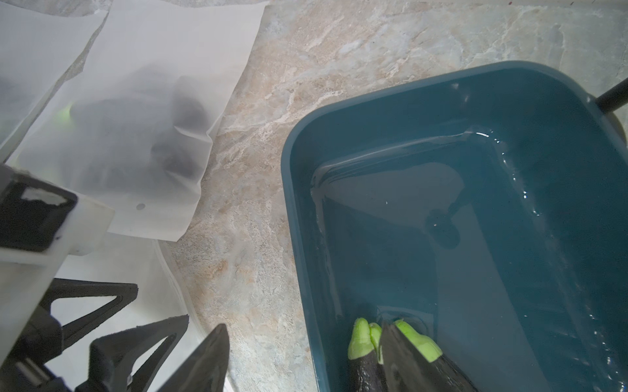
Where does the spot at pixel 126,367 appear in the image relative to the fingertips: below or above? Below
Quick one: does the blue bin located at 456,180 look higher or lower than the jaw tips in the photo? Higher
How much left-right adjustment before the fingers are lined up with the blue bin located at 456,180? Right: 0.158 m
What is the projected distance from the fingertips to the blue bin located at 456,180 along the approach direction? 0.157 m
